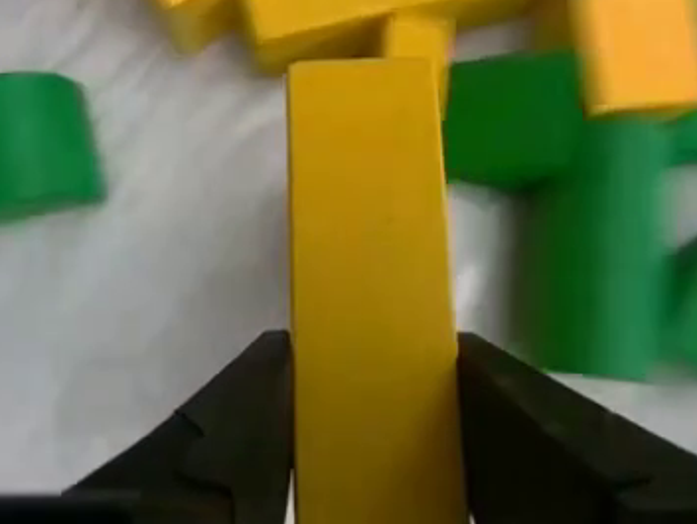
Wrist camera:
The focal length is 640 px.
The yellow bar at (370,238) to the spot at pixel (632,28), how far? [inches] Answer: roughly 4.0 inches
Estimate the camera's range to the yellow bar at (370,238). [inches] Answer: roughly 3.8 inches
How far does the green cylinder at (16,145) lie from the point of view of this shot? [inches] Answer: roughly 5.4 inches
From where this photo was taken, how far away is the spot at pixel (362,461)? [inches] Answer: roughly 3.6 inches
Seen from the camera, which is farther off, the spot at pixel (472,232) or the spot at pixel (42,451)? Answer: the spot at pixel (472,232)
